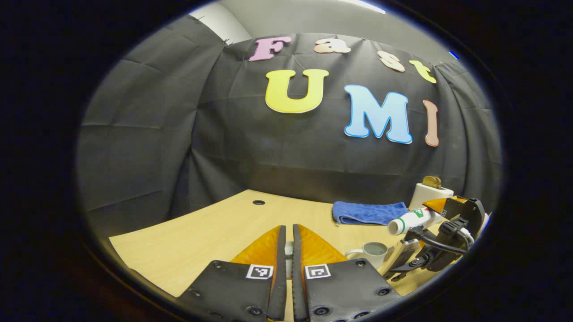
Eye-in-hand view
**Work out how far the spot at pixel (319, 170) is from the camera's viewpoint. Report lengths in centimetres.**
About 66.8 cm from the camera.

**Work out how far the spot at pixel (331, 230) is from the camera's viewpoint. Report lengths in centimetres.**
About 41.3 cm from the camera.

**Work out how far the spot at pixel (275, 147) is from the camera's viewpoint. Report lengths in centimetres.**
About 71.1 cm from the camera.

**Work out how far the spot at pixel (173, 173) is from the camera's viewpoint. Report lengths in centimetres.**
About 60.3 cm from the camera.

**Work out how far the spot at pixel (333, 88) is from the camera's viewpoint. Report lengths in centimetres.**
About 65.4 cm from the camera.

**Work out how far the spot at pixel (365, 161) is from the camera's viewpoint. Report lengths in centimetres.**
About 60.9 cm from the camera.

